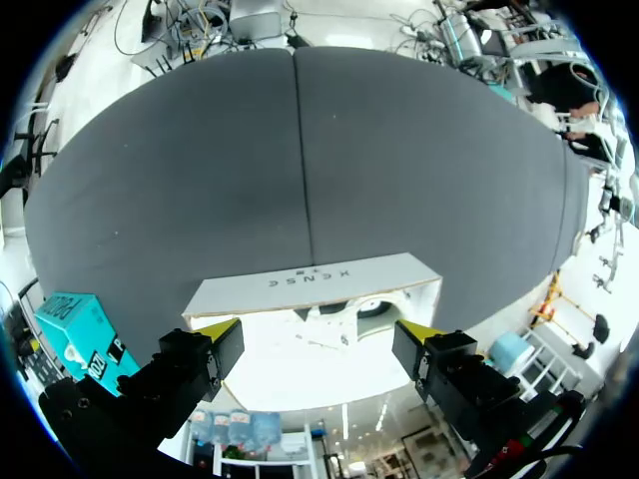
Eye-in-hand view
Question: How far back from the lens is the white box seen at 315,284? Tell me briefly.
Answer: I'd say 29.3 cm.

Question: Checking: how far is the spot at 407,156 from the white box seen at 315,284? Tell me briefly.
Answer: Somewhere around 25.5 cm.

Question: What's the 3D distance the spot at 319,76 to the spot at 473,138? Tell me briefly.
Answer: I'd say 32.8 cm.

Question: what is distance of the spot at 319,76 to the camera
Tell me briefly.
Answer: Maybe 24.6 cm.

Question: Say the depth of the spot at 232,414. Tell me briefly.
Answer: Somewhere near 156.0 cm.

Question: Give me the depth of the spot at 407,156. Tell me briefly.
Answer: I'd estimate 30.8 cm.

Question: Need the farther of the spot at 488,290 and the spot at 357,218 from the camera. Tell me briefly.
Answer: Farther: the spot at 488,290

